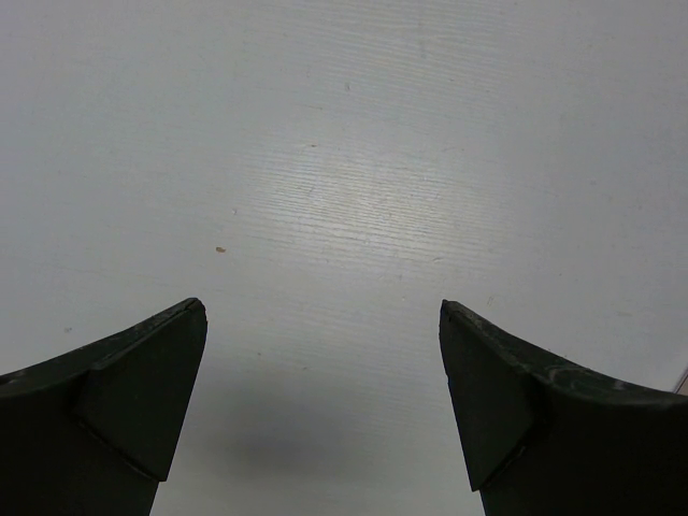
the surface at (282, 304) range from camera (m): 0.303
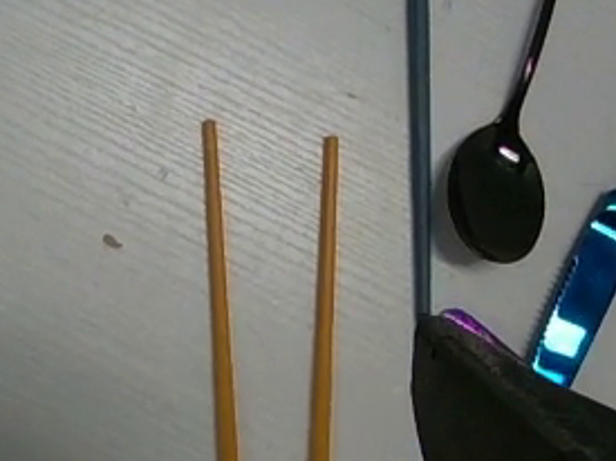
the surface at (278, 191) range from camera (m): 0.316
